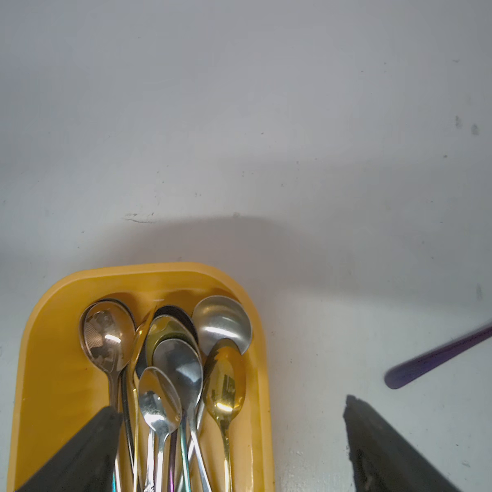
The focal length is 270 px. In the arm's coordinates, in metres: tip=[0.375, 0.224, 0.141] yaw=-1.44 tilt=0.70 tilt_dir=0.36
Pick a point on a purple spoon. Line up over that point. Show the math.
Purple spoon: at (483, 336)
Spot straight below the gripper: (243, 365)
Gap right in the image ≈ 0.168 m
Gap up in the image ≈ 0.020 m
Image right, in the arm's axes = (cos(yaw), sin(yaw)) = (cos(-1.44), sin(-1.44)) = (0.130, -0.991)
Image up, in the arm's axes = (-sin(yaw), cos(yaw)) = (0.991, 0.130)
Move = gap right * image right + gap up * image up = 0.168 * (0.130, -0.991) + 0.020 * (0.991, 0.130) = (0.042, -0.164) m
New position = tip + move = (0.375, 0.224) + (0.042, -0.164) = (0.417, 0.060) m
Length of the move = sqrt(0.042^2 + (-0.164)^2) = 0.169 m
Lined up before the move (within 0.02 m)? 0.169 >= 0.02, so no
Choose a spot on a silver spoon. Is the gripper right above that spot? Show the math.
Silver spoon: at (159, 400)
Spot straight below the gripper: (243, 365)
Gap right in the image ≈ -0.056 m
Gap up in the image ≈ -0.021 m
Image right, in the arm's axes = (cos(yaw), sin(yaw)) = (cos(-1.44), sin(-1.44)) = (0.130, -0.991)
Image up, in the arm's axes = (-sin(yaw), cos(yaw)) = (0.991, 0.130)
Move = gap right * image right + gap up * image up = -0.056 * (0.130, -0.991) + (-0.021) * (0.991, 0.130) = (-0.028, 0.053) m
New position = tip + move = (0.375, 0.224) + (-0.028, 0.053) = (0.347, 0.277) m
Length of the move = sqrt((-0.028)^2 + 0.053^2) = 0.060 m
Lined up (within 0.02 m)? 0.060 >= 0.02, so no
